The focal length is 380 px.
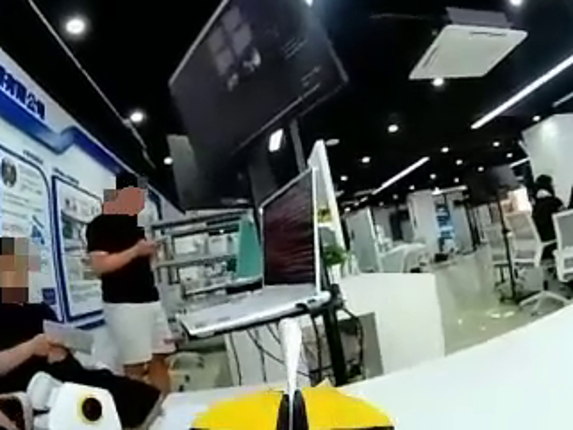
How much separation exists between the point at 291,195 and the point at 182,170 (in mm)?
868

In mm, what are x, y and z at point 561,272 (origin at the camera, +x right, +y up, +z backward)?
(2065, -421, -2250)

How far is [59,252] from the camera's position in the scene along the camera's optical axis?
2.362m

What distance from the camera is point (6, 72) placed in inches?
71.03

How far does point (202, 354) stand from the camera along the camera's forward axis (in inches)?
174.50

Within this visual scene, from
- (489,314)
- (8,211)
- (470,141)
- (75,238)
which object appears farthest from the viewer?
(470,141)

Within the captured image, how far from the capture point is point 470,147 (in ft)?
16.423

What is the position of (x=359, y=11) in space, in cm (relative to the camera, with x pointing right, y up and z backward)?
(60.0, 168.5, -274.0)

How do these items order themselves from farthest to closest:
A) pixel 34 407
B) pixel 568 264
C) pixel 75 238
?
pixel 75 238 → pixel 568 264 → pixel 34 407

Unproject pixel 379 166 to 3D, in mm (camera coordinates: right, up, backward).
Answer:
(1374, 718, -5426)

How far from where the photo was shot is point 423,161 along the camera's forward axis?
204.97 inches

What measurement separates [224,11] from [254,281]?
1.091 metres

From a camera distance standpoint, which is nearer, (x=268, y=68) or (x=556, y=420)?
(x=556, y=420)

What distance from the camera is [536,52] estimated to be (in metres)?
3.330

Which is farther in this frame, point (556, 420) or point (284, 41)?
point (284, 41)

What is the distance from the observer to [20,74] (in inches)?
78.67

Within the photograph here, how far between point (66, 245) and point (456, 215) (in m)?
4.639

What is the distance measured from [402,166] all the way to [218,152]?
4.919m

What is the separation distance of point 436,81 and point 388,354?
3269mm

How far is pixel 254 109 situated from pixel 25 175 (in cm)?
202.5

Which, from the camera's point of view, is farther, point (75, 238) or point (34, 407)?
point (75, 238)

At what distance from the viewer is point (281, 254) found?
877 millimetres

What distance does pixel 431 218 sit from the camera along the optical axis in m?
4.841
